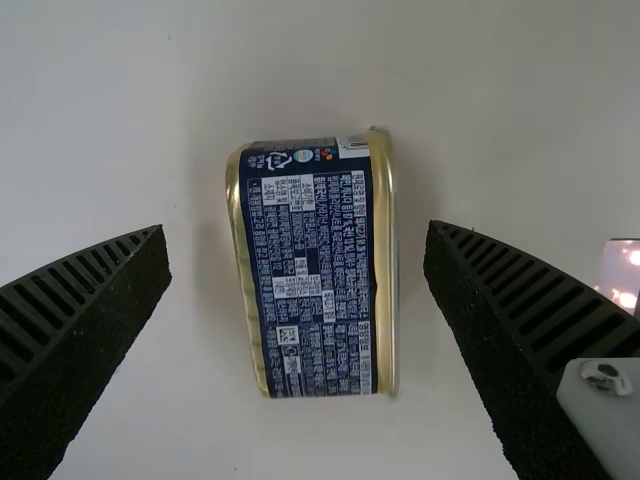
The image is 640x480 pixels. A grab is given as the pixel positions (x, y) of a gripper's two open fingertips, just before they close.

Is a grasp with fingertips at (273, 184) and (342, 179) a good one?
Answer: No

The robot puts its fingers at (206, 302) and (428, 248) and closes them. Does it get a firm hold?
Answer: Yes

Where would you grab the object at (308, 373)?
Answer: [[218, 269], [409, 251]]

